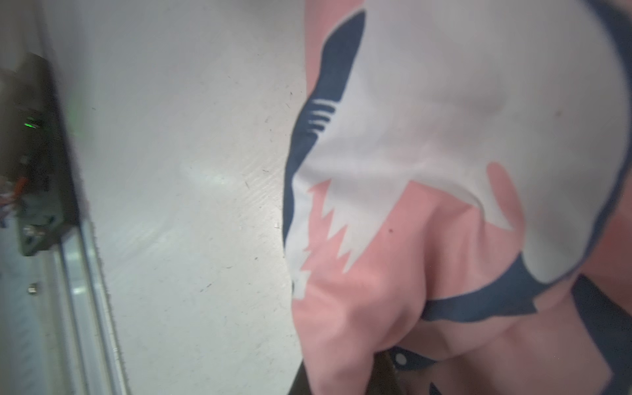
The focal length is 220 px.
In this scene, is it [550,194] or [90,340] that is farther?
[90,340]

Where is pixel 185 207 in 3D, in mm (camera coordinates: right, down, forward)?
(-97, 4, 159)

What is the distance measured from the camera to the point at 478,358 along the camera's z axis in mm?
94

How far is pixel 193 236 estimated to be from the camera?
0.512 ft

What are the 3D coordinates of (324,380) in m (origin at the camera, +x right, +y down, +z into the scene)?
(0.001, 0.048, 0.064)

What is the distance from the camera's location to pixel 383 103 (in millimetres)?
75

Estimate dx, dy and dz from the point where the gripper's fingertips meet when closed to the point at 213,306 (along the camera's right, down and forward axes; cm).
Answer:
(-7.7, 1.4, 5.3)

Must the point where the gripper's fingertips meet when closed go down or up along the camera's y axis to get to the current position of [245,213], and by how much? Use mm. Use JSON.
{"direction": "up", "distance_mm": 44}

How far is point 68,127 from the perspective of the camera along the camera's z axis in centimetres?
20.9

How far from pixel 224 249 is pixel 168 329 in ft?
0.24

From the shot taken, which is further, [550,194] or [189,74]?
[189,74]

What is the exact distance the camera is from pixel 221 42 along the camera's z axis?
6.17 inches

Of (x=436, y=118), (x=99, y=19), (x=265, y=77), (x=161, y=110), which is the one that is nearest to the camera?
(x=436, y=118)

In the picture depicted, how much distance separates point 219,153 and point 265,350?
121 mm

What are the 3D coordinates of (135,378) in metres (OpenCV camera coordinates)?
(-0.142, 0.126, 0.169)

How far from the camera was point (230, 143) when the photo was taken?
0.15 metres

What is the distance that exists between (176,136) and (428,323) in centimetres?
19.3

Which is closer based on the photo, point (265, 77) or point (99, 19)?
point (265, 77)

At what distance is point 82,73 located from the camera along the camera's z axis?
20.8 cm

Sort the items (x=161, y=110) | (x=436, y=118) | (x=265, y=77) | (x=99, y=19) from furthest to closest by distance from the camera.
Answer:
(x=99, y=19), (x=161, y=110), (x=265, y=77), (x=436, y=118)

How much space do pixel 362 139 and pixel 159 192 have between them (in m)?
0.17

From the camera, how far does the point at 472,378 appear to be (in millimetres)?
95

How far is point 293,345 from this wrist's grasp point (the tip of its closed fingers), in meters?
0.05

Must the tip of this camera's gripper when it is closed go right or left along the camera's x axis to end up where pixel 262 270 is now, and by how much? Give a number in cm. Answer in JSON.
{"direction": "left", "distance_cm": 4.1}

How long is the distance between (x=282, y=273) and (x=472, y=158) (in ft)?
0.35

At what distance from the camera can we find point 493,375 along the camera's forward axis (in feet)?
0.30

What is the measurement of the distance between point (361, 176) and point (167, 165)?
0.524 feet
